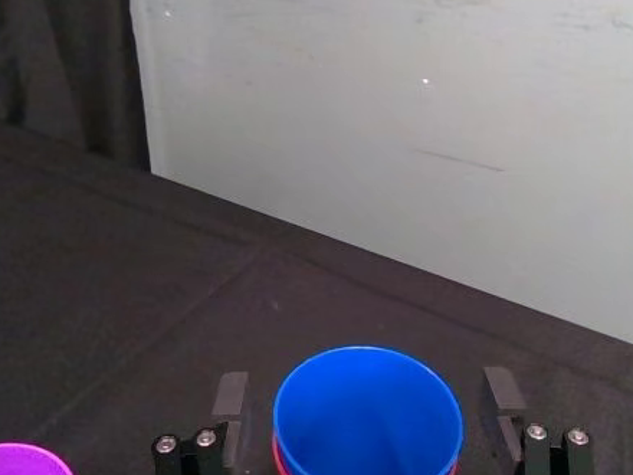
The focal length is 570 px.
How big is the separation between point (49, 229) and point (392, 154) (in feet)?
1.371

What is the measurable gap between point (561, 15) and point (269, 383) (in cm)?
45.9

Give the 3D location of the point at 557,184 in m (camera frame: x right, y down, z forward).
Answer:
(0.269, -0.059, 0.623)

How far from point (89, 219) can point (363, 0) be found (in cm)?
39.4

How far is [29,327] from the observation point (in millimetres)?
358

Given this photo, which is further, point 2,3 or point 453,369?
point 2,3

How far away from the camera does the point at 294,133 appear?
0.782 metres

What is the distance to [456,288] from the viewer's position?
398 millimetres

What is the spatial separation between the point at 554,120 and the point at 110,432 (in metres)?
0.518

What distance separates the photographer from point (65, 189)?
1.661 feet

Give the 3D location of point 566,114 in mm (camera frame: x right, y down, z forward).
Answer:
(263, -130, 583)

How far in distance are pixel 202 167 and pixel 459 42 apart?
466 millimetres

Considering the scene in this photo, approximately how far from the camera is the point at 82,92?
826mm

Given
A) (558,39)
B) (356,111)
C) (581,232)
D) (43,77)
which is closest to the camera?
(558,39)

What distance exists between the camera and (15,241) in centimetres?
43.7

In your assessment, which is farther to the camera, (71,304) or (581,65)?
(581,65)

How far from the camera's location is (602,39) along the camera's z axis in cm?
53.4

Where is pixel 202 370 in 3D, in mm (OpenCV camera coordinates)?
(-66, 76, 331)

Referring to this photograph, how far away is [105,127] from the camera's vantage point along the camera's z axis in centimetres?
85.8

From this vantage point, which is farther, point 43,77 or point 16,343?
point 43,77

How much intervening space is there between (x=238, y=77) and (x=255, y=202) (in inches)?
7.71

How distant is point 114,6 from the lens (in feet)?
2.554

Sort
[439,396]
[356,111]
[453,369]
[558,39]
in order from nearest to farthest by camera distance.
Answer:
1. [439,396]
2. [453,369]
3. [558,39]
4. [356,111]
